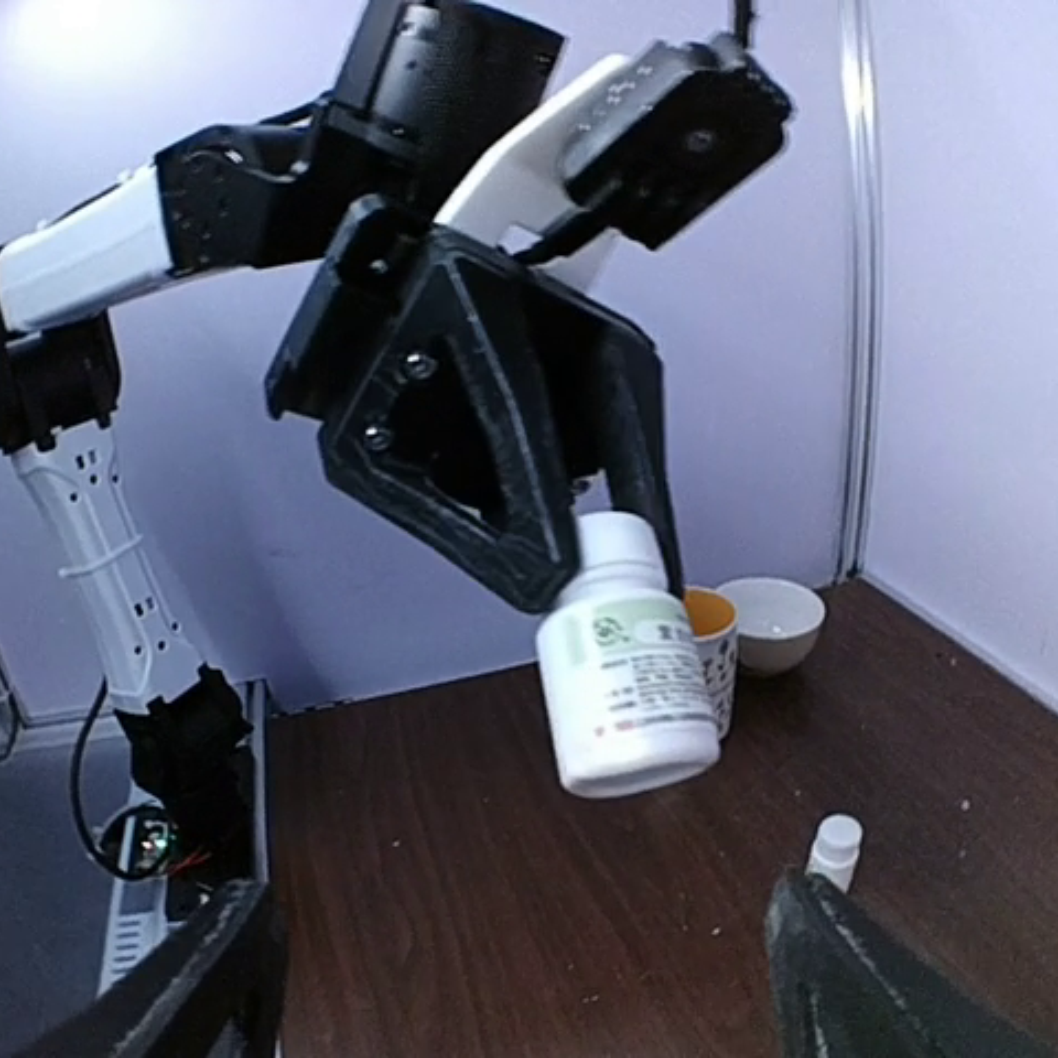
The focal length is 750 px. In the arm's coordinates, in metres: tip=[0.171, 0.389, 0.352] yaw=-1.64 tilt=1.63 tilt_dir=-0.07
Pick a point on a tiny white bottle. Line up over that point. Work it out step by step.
Tiny white bottle: at (836, 849)
Spot straight below the gripper: below the picture
Error right in the picture ≈ 0.187 m
Error up in the picture ≈ 0.256 m
Picture right, in the arm's axes = (cos(yaw), sin(yaw)) = (cos(-1.64), sin(-1.64)) = (-0.069, -0.998)
Picture up, in the arm's axes = (-sin(yaw), cos(yaw)) = (0.998, -0.069)
Move = error right × picture right + error up × picture up = 0.187 × (-0.069, -0.998) + 0.256 × (0.998, -0.069) = (0.243, -0.204) m
Goal = tip + move = (0.171, 0.389) + (0.243, -0.204) = (0.414, 0.185) m
Length of the move = √(0.243² + (-0.204)²) = 0.317 m
Already lined up (within 0.02 m)? 0.317 ≥ 0.02, so no
